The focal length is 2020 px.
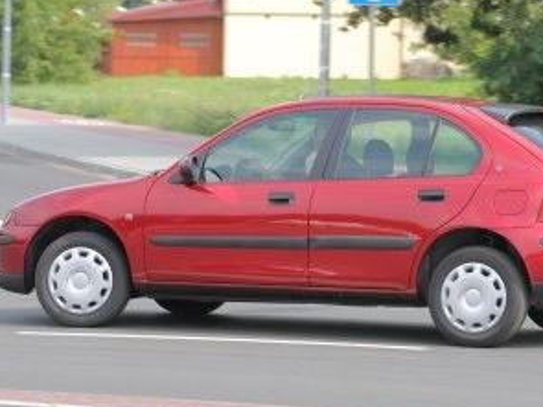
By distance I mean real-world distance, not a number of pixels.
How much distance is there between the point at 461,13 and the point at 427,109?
2315 cm

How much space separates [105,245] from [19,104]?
4425 centimetres

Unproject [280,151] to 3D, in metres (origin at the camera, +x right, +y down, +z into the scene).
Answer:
(0.06, -0.31, 12.29)

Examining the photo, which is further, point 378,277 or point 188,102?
point 188,102

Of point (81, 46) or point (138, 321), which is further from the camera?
point (81, 46)

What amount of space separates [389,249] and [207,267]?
119 centimetres

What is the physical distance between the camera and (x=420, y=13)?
106 ft

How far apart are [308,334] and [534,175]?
178cm

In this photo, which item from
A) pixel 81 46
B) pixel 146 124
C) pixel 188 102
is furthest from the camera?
pixel 81 46

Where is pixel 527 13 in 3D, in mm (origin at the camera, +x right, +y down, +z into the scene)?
(3845, -2850, 30362)

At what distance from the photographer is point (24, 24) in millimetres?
72675

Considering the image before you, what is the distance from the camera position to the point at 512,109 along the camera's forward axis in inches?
481

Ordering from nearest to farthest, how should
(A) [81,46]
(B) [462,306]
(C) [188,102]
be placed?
(B) [462,306] → (C) [188,102] → (A) [81,46]

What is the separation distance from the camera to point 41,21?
73663mm

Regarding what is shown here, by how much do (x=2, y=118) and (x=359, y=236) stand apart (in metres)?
32.7

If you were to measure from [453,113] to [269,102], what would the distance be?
4238cm

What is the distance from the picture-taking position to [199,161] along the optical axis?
1250cm

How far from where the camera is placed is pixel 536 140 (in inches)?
469

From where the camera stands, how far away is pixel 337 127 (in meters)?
12.3

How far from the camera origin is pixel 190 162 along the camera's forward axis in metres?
12.4

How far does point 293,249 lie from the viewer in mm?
12109

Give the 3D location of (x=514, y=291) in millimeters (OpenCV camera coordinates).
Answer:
(1393, 507, 11576)

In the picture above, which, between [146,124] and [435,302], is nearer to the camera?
[435,302]
